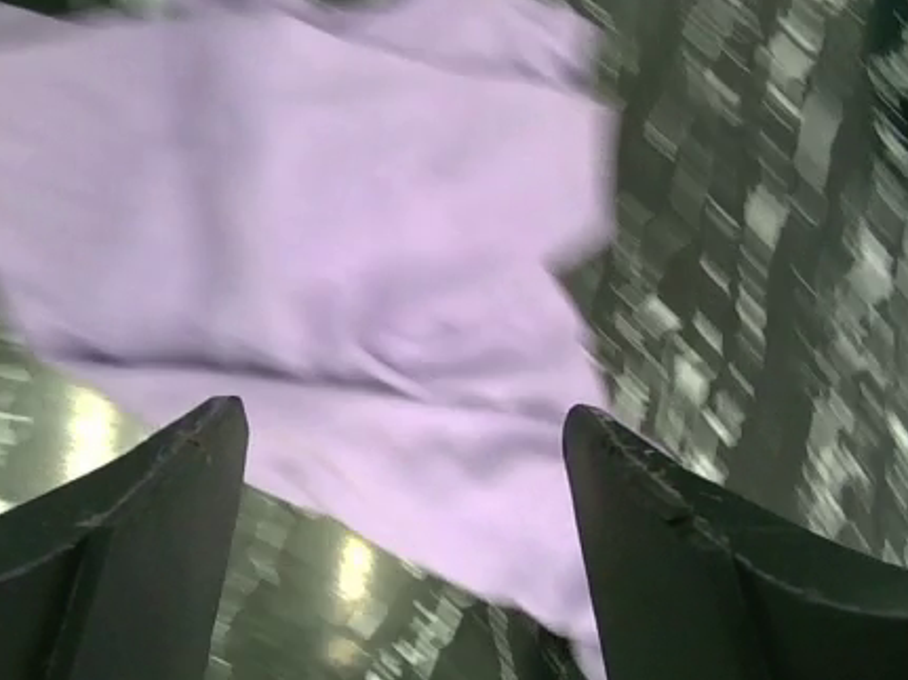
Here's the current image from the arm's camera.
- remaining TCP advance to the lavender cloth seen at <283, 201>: 14.7 cm
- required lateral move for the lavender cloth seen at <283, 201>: Left
